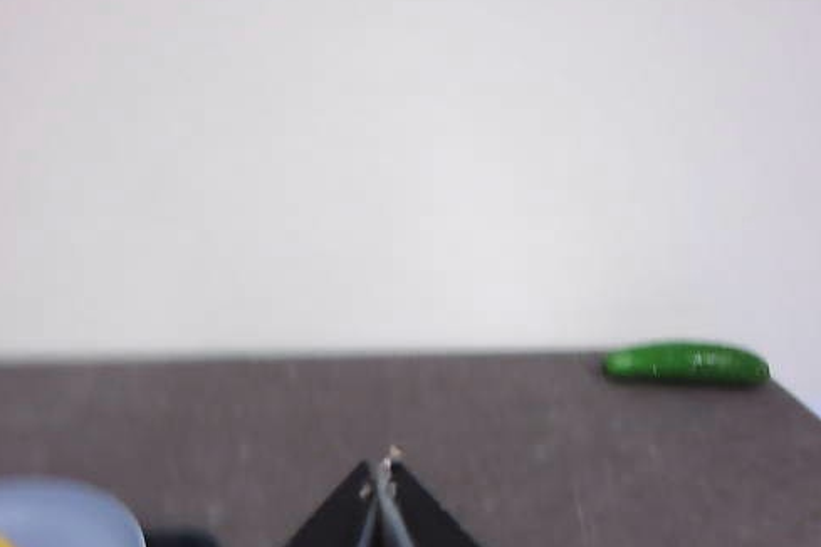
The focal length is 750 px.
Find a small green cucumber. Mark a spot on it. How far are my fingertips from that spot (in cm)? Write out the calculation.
Where the fingertips would meet: pixel (385, 516), depth ~ 12.3 cm
Small green cucumber: pixel (685, 364), depth ~ 78.4 cm
Forward = object depth - fingertip depth = 78.4 - 12.3 = 66.1 cm
Right of the fingertips ~ 31.5 cm
Down from the fingertips ~ 0.1 cm
Distance = sqrt(forward**2 + right**2 + down**2) = sqrt(66.1**2 + 31.5**2 + 0.1**2) = 73.2 cm
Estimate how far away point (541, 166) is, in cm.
77.0
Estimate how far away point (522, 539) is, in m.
0.554
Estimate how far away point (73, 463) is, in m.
0.621
